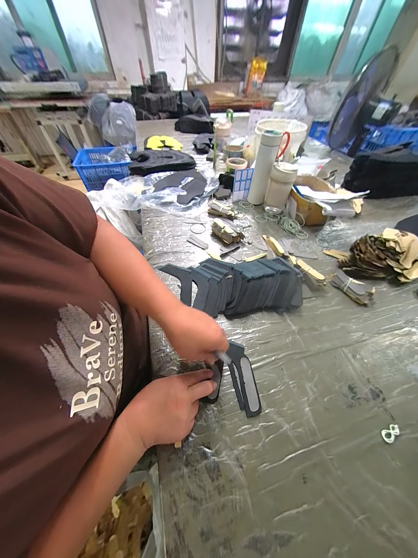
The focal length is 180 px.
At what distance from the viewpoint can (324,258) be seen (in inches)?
20.91

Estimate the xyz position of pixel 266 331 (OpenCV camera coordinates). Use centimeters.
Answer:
(12.4, 11.4, 38.2)

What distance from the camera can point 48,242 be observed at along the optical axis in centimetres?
18.8

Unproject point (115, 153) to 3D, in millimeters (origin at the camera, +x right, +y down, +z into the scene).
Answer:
(-808, -1085, 1530)

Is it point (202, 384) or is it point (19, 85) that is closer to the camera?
point (202, 384)

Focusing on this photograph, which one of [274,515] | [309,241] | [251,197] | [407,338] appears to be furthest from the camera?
[251,197]

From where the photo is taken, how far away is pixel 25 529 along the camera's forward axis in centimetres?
15.2

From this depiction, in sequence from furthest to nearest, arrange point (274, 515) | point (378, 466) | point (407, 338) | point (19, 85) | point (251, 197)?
point (19, 85)
point (251, 197)
point (407, 338)
point (378, 466)
point (274, 515)

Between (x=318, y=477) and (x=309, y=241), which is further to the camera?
(x=309, y=241)

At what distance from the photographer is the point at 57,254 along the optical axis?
197 millimetres

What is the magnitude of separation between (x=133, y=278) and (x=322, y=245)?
581 mm

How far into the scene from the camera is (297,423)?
283 mm

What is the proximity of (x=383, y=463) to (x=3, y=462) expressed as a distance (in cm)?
44.8

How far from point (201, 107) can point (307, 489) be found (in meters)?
1.950

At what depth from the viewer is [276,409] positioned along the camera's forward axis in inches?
11.61

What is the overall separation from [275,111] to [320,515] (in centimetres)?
122.4

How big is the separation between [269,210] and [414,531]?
732 millimetres

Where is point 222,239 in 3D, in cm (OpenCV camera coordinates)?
(4.4, -12.5, 56.6)

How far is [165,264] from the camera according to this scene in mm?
498

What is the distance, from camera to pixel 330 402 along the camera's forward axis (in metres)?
0.302

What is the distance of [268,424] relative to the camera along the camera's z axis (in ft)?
0.926

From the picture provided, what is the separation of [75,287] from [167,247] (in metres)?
0.356
